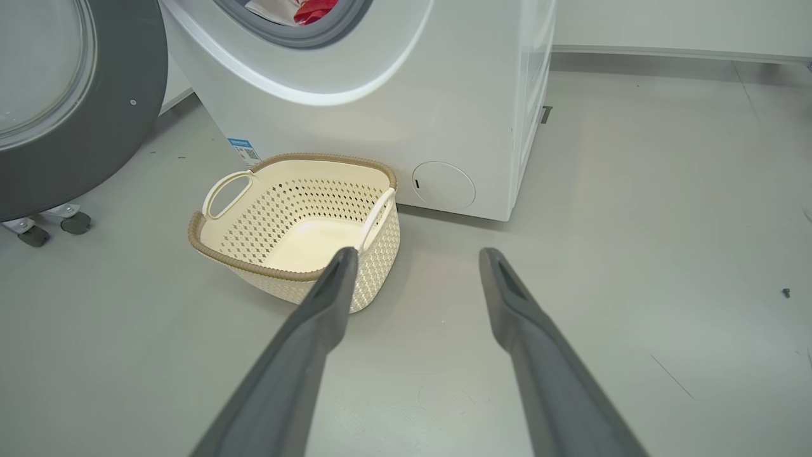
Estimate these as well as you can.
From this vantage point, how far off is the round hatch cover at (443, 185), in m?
About 0.533m
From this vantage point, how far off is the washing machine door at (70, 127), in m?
About 0.383m
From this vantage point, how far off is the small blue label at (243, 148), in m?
About 0.662m
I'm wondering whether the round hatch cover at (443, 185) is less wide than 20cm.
Yes
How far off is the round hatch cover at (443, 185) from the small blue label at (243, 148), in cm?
About 43.4cm
